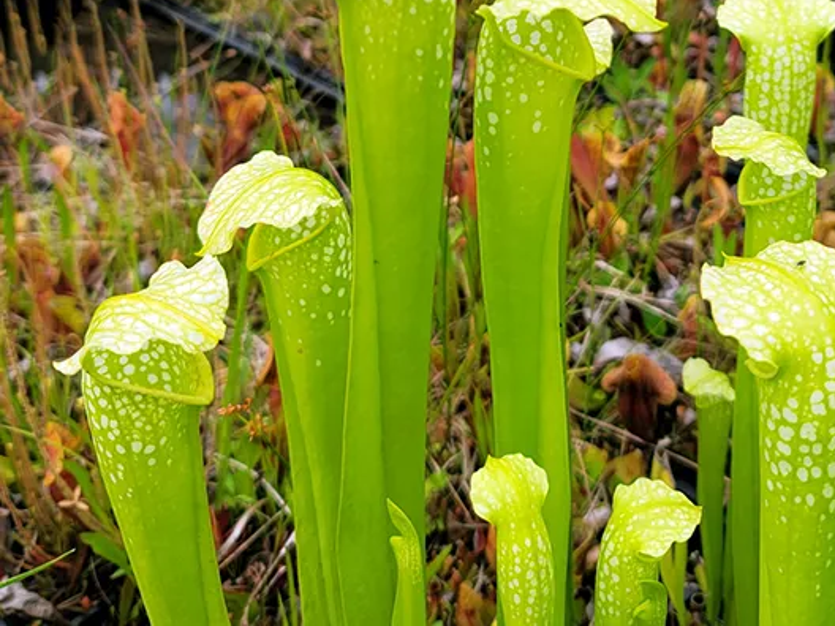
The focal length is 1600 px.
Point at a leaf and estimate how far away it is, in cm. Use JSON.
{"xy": [298, 337], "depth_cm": 48.3}
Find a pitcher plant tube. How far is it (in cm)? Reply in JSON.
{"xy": [385, 158], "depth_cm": 45.9}
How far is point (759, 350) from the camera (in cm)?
42.0
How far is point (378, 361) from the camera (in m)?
0.477
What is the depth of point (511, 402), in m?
0.494
